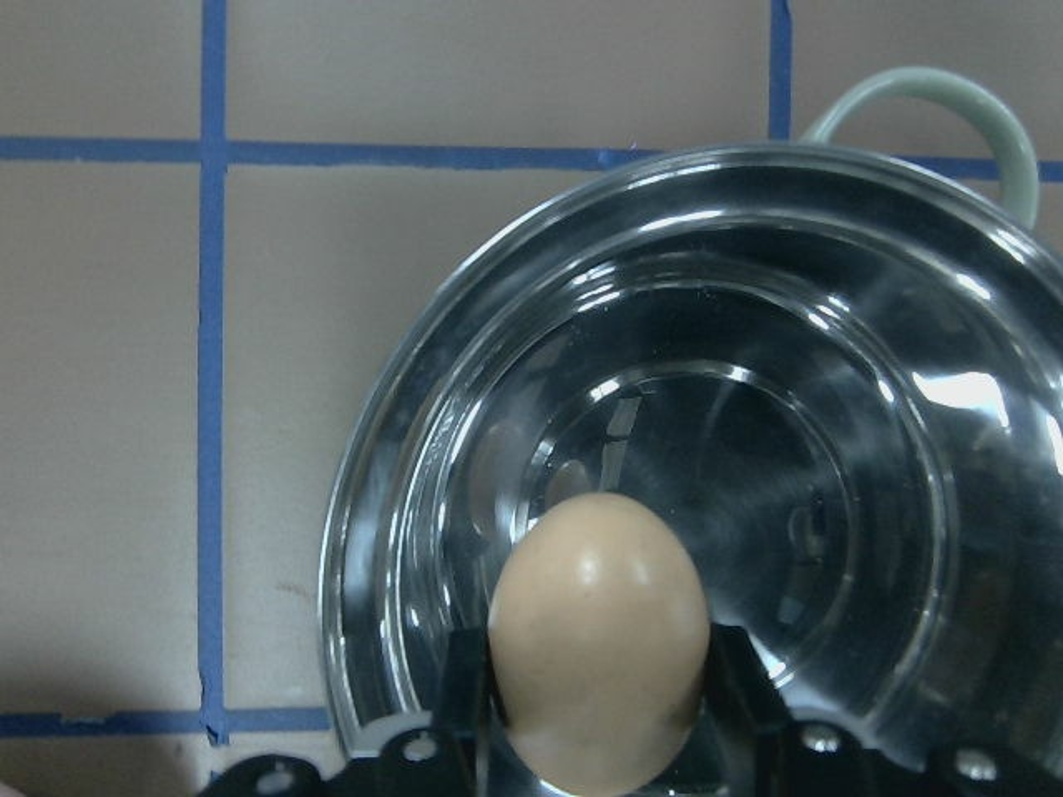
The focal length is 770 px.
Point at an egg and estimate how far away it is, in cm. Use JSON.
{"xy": [600, 605], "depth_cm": 14.2}
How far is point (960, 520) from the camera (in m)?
0.25
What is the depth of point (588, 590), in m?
0.14
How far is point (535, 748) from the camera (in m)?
0.14
